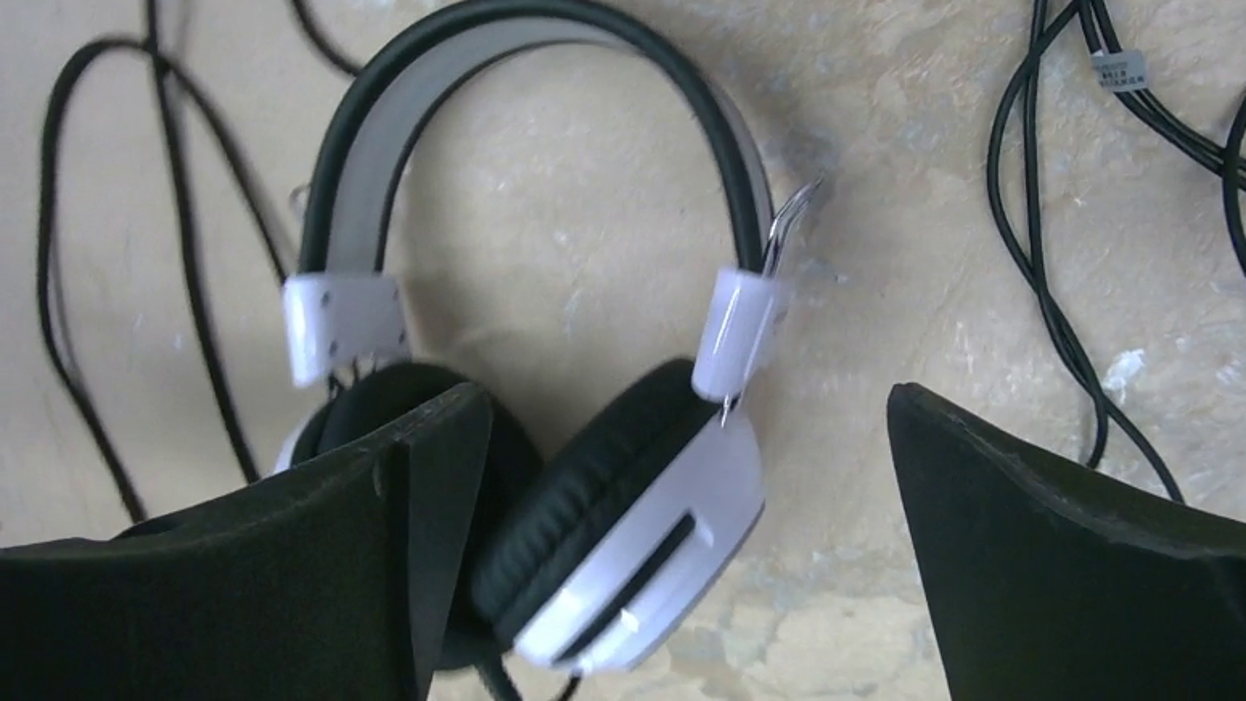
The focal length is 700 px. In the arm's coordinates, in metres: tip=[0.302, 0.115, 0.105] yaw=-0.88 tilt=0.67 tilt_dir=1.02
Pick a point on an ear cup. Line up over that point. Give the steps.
Ear cup: at (627, 444)
Spot straight below the gripper: (722, 350)
Error right in the picture ≈ -0.021 m
Error up in the picture ≈ -0.023 m
Picture right, in the arm's axes = (cos(yaw), sin(yaw)) = (cos(-0.88), sin(-0.88)) = (0.637, -0.771)
Picture up, in the arm's axes = (-sin(yaw), cos(yaw)) = (0.771, 0.637)
Move = error right × picture right + error up × picture up = -0.021 × (0.637, -0.771) + (-0.023) × (0.771, 0.637) = (-0.031, 0.002) m
Target = tip + move = (0.302, 0.115) + (-0.031, 0.002) = (0.271, 0.117) m
Distance to move = √((-0.031)² + 0.002²) = 0.031 m
Lined up before the move (within 0.02 m)? 0.031 ≥ 0.02, so no
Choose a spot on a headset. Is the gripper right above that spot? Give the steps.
Headset: at (608, 531)
Spot straight below the gripper: (722, 350)
Error right in the picture ≈ -0.023 m
Error up in the picture ≈ -0.040 m
Picture right, in the arm's axes = (cos(yaw), sin(yaw)) = (cos(-0.88), sin(-0.88)) = (0.637, -0.771)
Picture up, in the arm's axes = (-sin(yaw), cos(yaw)) = (0.771, 0.637)
Move = error right × picture right + error up × picture up = -0.023 × (0.637, -0.771) + (-0.040) × (0.771, 0.637) = (-0.045, -0.008) m
Target = tip + move = (0.302, 0.115) + (-0.045, -0.008) = (0.257, 0.107) m
Distance to move = √((-0.045)² + (-0.008)²) = 0.046 m
Lined up (within 0.02 m)? 0.046 ≥ 0.02, so no
